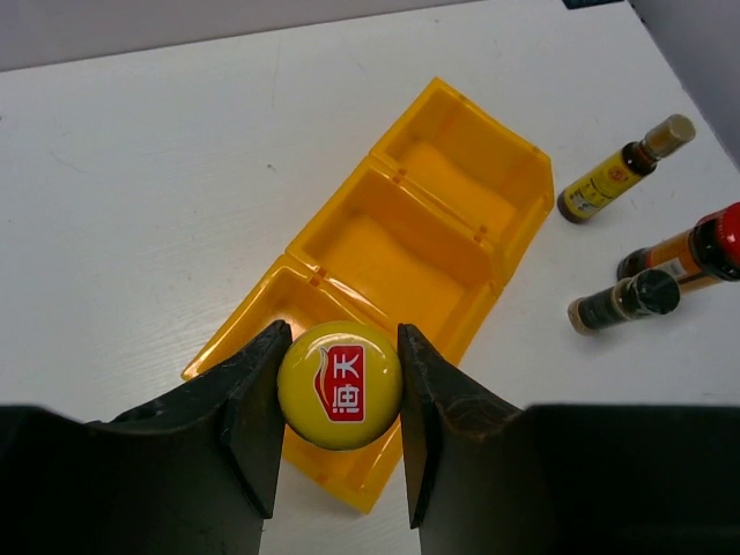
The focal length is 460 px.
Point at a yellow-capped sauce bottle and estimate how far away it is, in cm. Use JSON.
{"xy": [622, 170], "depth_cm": 43.3}
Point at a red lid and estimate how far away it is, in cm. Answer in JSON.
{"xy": [729, 222], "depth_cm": 38.8}
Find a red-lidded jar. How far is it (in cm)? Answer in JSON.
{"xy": [700, 257], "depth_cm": 41.1}
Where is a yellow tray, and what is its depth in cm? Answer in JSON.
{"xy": [420, 242], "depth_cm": 44.9}
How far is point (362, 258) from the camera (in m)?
0.454
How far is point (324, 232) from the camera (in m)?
0.397
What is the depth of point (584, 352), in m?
0.474
